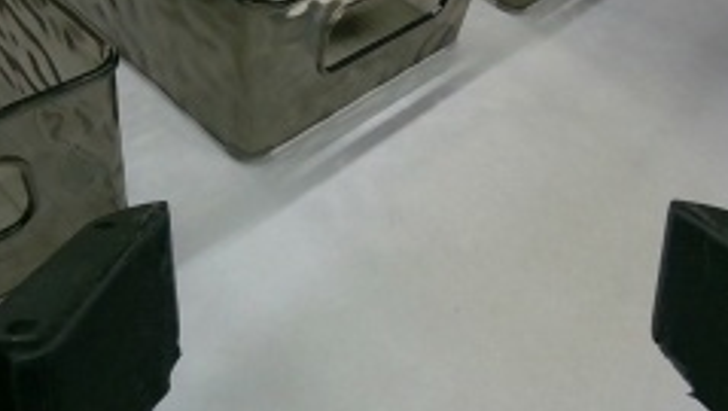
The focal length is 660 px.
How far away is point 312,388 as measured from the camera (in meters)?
0.214

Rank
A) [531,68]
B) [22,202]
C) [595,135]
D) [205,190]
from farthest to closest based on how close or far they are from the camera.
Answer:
[531,68] > [595,135] > [205,190] > [22,202]

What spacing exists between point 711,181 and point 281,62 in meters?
0.215

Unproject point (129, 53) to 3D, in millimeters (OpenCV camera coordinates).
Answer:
(-101, -66, 284)

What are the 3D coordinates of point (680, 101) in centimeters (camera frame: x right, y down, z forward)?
(17.0, -5.6, 35.2)

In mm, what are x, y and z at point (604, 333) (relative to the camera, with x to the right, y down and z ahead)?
(90, 48, 249)

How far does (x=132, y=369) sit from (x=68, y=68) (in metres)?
0.158

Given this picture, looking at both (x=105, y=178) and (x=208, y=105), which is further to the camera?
(x=208, y=105)

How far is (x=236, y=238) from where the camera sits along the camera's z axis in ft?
0.802

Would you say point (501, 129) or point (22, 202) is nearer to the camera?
point (22, 202)

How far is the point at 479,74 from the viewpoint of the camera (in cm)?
33.4

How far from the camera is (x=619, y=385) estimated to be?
0.236 m

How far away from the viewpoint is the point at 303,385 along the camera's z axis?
8.43 inches

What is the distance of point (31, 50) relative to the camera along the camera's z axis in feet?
0.740

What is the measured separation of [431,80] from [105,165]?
0.171m

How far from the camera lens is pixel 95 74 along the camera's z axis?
179 mm

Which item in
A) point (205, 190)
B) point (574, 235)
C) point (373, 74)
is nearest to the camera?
point (205, 190)

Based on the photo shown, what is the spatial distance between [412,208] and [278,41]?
88 mm

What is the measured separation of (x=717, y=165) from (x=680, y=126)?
28 millimetres

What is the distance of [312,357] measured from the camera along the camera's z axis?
0.221 metres

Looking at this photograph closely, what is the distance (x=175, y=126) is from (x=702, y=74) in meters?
0.292

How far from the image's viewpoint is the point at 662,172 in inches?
12.30

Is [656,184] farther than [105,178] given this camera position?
Yes
